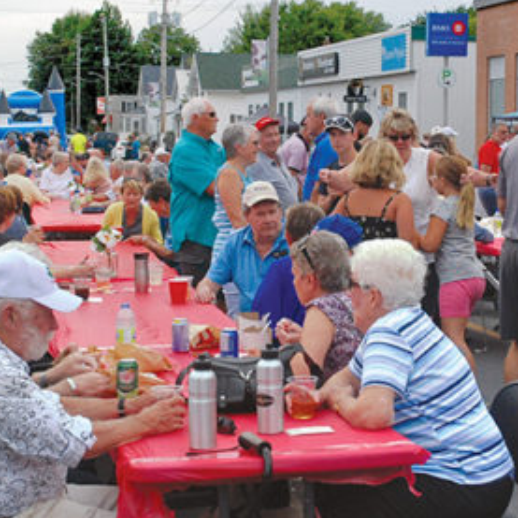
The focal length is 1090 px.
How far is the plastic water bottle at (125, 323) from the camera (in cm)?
582.4
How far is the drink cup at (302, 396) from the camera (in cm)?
410.2
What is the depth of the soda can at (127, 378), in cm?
420.7
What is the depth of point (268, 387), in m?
3.885
